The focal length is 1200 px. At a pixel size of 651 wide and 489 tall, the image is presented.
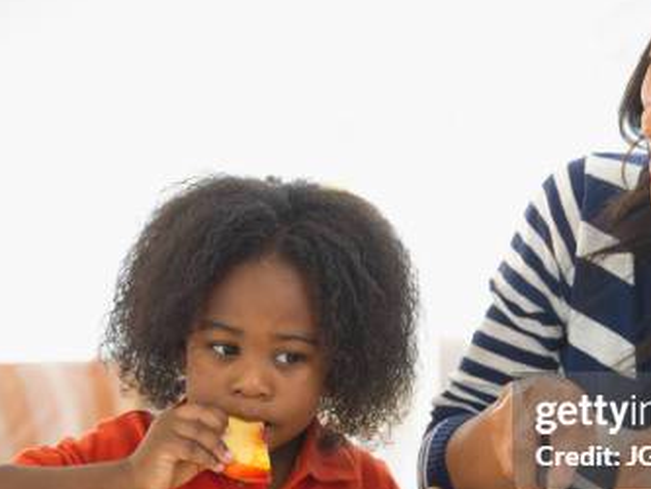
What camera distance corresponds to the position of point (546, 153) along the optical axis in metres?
6.93

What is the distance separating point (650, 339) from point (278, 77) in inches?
278

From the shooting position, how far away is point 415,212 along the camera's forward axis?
8445mm

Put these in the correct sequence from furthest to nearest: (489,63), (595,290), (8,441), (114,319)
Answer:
(489,63), (8,441), (114,319), (595,290)

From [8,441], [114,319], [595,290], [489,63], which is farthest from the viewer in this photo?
[489,63]

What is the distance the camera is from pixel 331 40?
7.61 metres

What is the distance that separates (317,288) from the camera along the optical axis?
1550 millimetres

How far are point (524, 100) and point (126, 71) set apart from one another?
104 inches

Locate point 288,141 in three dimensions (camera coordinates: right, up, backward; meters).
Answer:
(-0.27, 0.74, -8.73)

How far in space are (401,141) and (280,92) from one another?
942mm

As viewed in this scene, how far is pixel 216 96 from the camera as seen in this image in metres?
8.44

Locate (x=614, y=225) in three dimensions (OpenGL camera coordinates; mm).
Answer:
(341, 22, -1397)

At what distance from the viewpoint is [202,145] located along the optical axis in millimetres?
8587

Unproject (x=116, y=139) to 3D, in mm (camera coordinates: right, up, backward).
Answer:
(-1462, 730, -8550)

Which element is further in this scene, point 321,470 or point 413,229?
point 413,229

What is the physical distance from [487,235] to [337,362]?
6.07 m

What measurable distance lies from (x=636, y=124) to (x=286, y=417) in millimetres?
574

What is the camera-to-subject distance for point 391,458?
429cm

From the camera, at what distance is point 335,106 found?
8607mm

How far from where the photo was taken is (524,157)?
23.6 ft

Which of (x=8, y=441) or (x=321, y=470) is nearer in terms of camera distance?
(x=321, y=470)

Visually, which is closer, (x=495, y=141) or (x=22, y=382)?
(x=22, y=382)

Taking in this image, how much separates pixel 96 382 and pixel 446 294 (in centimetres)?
386
